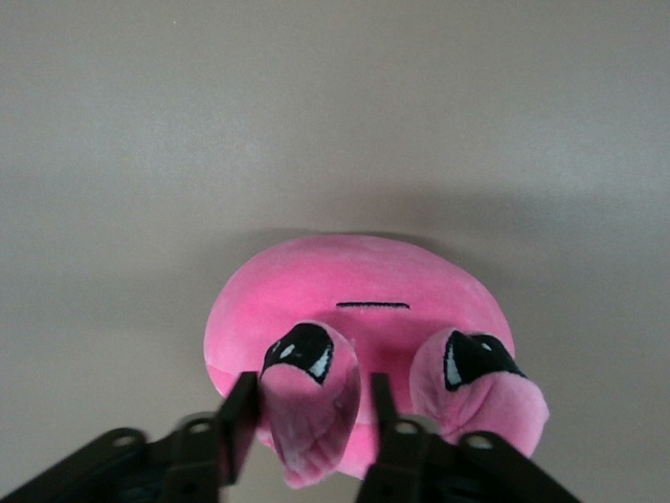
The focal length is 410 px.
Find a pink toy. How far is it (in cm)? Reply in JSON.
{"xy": [321, 311], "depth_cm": 19.1}
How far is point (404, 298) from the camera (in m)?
0.189
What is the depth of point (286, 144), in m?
0.299
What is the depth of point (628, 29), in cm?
28.7
